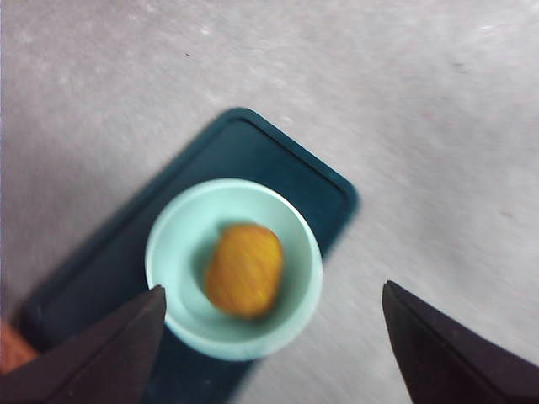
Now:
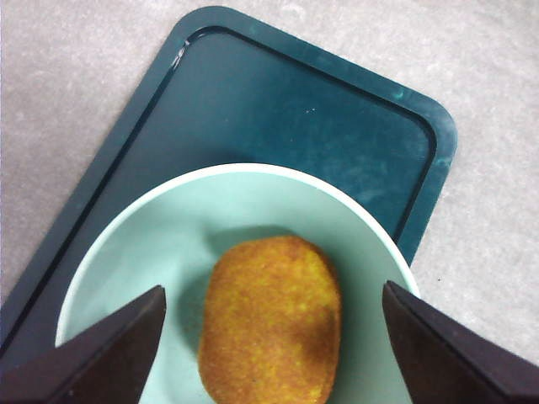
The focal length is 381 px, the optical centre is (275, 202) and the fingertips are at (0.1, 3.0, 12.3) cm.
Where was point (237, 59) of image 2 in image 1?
[252, 137]
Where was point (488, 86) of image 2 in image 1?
[383, 184]
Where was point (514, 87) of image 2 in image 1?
[396, 187]
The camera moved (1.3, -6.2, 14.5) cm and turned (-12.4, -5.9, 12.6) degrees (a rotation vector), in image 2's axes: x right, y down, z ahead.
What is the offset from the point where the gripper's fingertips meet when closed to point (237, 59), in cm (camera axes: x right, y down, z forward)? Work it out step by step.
Same point in image 1: (252, 137)
Lens distortion: small
Corrected for the turn = (252, 137) rotated by (12.4, 5.9, -12.6) degrees = (267, 51)
Shift in x = 267 - 237 = 30 px
Pixels from centre = 267 - 275 = -8 px
Depth = (focal length × move right - pixels from centre × move ahead) / shift = (381 × 1.3 - (-8) × 14.5) / 30 = (495.3 - (-116)) / 30 = 611.3 / 30 = 20.4 cm
Right of the camera = (x - centre x) × depth / focal length = (237 - 275) × 20.4 / 381 = -2.0 cm
Down from the camera = (y - centre y) × depth / focal length = (59 - 202) × 20.4 / 381 = -7.7 cm
From the fingertips = (right, down, depth) - fingertips = (-2.0, -7.7, 20.4) - (0.1, 3.0, 12.3) = (-2.1, -10.7, 8.1) cm
Would closing now pinch that exact spot? no
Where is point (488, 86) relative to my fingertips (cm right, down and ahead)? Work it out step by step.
Same point in image 1: (383, 184)
Lens distortion: small
Corrected for the turn = (383, 184) rotated by (12.4, 5.9, -12.6) degrees = (416, 68)
Shift in x = 416 - 488 = -72 px
Pixels from centre = 416 - 275 = 141 px
Depth = (focal length × move right - pixels from centre × move ahead) / shift = (381 × 1.3 - 141 × 14.5) / (-72) = (495.3 - 2044.5) / (-72) = -1549.2 / (-72) = 21.5 cm
Right of the camera = (x - centre x) × depth / focal length = (488 - 275) × 21.5 / 381 = 12.0 cm
Down from the camera = (y - centre y) × depth / focal length = (86 - 202) × 21.5 / 381 = -6.5 cm
From the fingertips = (right, down, depth) - fingertips = (12.0, -6.5, 21.5) - (0.1, 3.0, 12.3) = (11.9, -9.5, 9.2) cm
Would closing now pinch that exact spot? no
